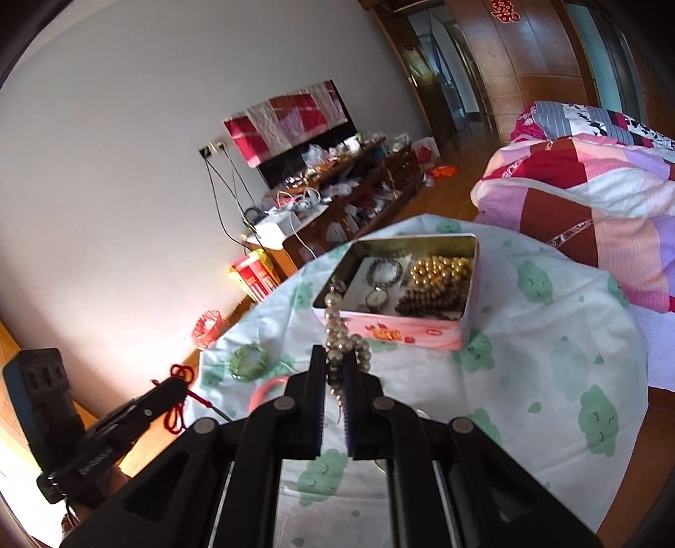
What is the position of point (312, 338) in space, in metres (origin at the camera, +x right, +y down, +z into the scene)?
(-0.024, 0.074, 0.371)

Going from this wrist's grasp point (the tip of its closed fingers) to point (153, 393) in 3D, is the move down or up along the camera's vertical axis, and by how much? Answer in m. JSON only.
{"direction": "down", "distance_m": 0.042}

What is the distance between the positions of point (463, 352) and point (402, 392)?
79 millimetres

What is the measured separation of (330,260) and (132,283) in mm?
1402

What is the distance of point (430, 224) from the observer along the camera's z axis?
0.438 metres

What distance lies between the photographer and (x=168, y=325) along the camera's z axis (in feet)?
4.696

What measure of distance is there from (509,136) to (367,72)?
1743 mm

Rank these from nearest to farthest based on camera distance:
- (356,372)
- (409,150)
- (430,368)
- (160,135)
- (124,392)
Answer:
(356,372)
(430,368)
(160,135)
(124,392)
(409,150)

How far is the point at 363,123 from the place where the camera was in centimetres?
196.8

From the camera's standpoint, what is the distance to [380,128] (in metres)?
2.105

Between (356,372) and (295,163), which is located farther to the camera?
(295,163)

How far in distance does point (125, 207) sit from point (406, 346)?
1.615 meters

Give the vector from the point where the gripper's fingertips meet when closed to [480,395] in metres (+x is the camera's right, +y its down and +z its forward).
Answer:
(0.144, 0.067, 0.073)

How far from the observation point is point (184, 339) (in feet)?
4.974

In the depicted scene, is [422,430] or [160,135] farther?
[160,135]

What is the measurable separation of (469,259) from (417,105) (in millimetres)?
3153

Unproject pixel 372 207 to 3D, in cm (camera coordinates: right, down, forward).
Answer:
(29.9, -55.7, 172.9)

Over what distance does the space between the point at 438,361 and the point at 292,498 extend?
8.47 inches

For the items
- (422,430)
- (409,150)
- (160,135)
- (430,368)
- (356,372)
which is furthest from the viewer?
(409,150)

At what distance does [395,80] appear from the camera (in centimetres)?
212.9

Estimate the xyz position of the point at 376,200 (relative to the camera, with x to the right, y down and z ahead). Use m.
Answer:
(0.336, -0.624, 1.753)

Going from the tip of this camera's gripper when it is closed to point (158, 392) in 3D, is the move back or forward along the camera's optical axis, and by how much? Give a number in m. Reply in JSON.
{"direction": "forward", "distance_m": 0.020}

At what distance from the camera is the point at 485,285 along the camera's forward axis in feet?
0.964

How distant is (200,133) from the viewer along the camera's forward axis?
1.281 m

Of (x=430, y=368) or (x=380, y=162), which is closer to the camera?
(x=430, y=368)

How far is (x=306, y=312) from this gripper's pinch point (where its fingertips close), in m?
0.291

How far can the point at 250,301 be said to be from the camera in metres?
1.692
